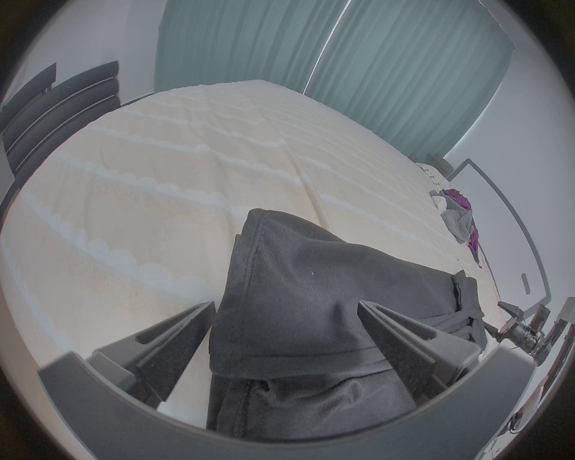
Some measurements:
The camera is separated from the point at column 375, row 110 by 1.078 m.
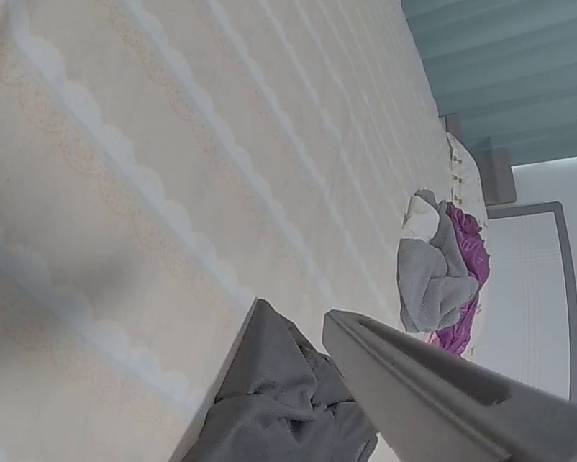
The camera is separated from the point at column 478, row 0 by 1.317 m.
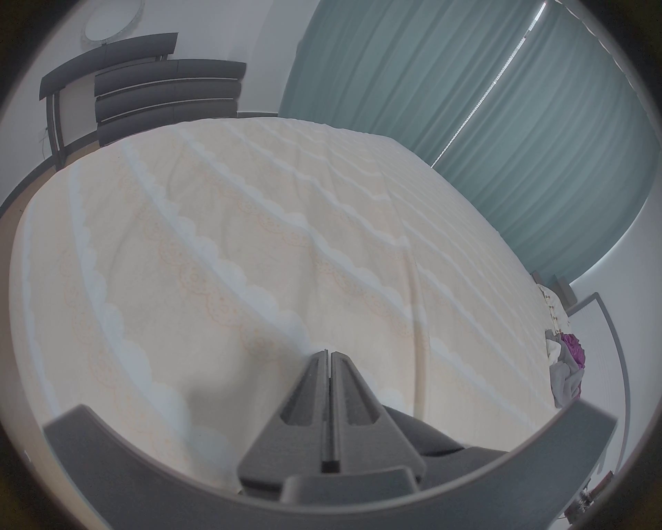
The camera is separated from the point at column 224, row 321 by 0.090 m.
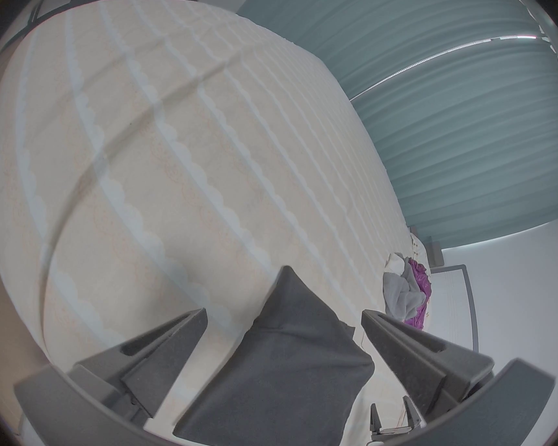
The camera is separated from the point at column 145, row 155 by 0.129 m.
